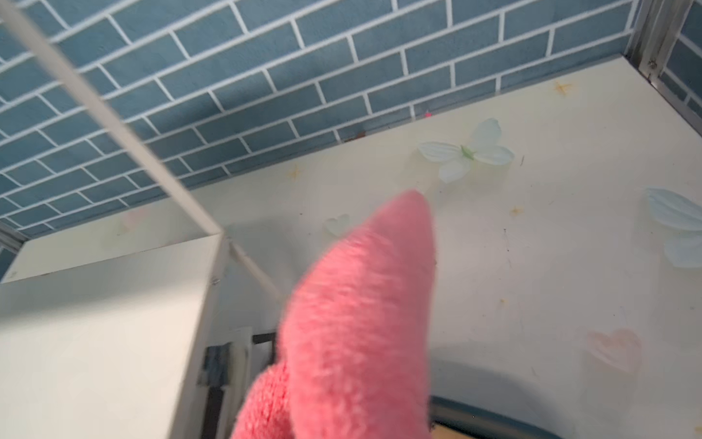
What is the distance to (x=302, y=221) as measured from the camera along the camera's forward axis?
0.466 meters

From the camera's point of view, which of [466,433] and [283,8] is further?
[283,8]

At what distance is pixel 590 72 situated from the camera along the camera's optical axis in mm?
472

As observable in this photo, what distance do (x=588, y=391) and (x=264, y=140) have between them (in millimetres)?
514

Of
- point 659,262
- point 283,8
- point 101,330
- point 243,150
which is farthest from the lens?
point 243,150

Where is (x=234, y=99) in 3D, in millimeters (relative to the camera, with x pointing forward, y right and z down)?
(508, -182, -173)

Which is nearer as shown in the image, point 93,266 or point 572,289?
point 93,266

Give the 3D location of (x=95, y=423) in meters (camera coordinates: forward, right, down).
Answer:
(0.167, -0.144, 0.107)

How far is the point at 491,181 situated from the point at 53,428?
1.465 feet

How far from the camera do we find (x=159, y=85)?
1.607 feet

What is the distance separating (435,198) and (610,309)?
197 millimetres

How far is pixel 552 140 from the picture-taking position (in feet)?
1.392

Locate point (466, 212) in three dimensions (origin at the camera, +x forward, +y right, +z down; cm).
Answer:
(39.8, 13.4, -0.6)

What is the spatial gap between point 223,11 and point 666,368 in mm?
559

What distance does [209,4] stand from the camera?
413mm

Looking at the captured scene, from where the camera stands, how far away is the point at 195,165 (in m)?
0.598

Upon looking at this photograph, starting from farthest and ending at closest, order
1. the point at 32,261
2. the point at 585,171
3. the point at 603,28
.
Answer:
the point at 32,261, the point at 603,28, the point at 585,171

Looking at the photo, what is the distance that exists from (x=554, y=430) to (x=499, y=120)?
0.348 meters

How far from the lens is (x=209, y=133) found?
55.1cm

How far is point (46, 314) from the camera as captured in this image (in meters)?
0.237

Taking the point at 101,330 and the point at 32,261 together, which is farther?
the point at 32,261

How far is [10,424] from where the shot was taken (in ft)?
0.599

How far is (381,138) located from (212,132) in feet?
0.936
